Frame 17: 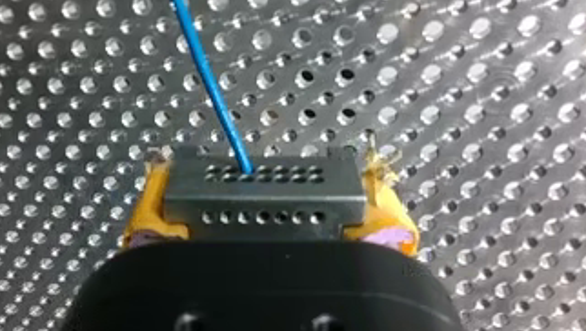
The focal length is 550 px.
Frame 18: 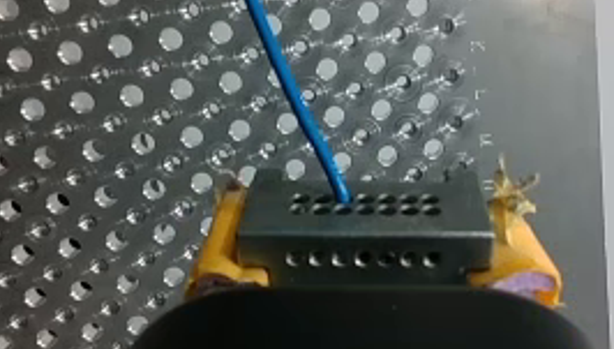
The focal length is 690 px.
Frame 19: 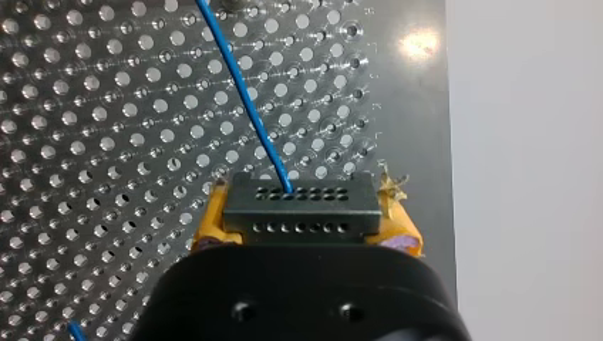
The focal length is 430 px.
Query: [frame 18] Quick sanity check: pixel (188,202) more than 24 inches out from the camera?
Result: No
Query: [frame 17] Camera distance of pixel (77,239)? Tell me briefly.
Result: Depth: 13.3 inches.
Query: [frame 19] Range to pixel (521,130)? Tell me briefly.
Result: Close to 13.5 inches.
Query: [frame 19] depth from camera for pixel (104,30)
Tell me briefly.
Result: 10.8 inches.
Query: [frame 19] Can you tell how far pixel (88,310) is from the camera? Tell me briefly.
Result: That's 12.7 inches.
